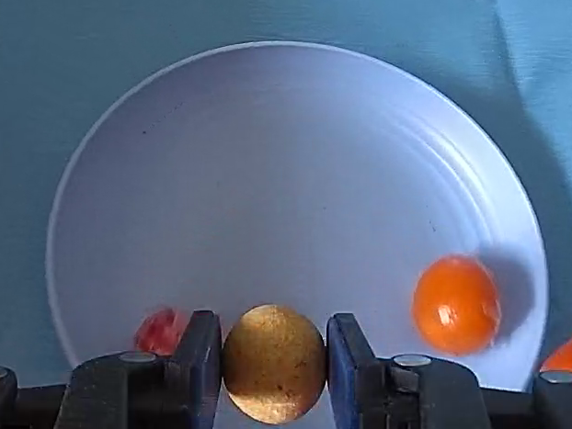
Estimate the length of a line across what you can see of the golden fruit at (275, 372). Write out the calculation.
Physical size ≈ 2.5 cm
Opposite edges: (275, 305), (275, 424)
Size in the image = 424 - 305 = 119 px
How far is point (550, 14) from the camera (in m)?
0.37
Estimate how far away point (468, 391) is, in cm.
9.3
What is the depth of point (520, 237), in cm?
27.3
